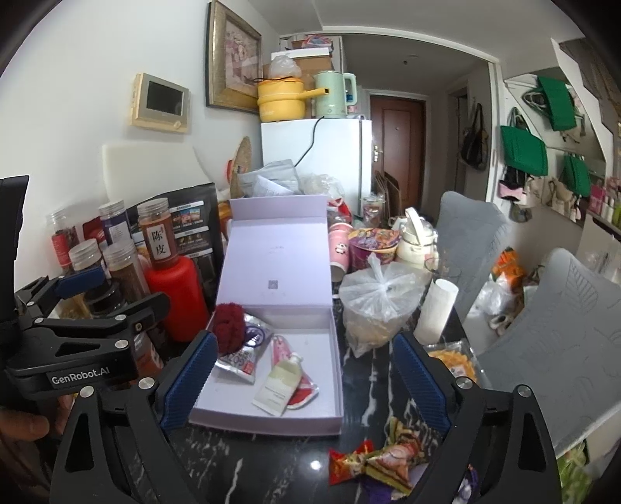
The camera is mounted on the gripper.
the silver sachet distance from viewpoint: 35.3 cm.
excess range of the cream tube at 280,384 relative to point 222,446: 7.8 cm.
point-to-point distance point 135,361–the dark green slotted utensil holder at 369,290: Not in view.
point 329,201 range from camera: 82.0 cm.
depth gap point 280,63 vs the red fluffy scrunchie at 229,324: 38.5 cm.
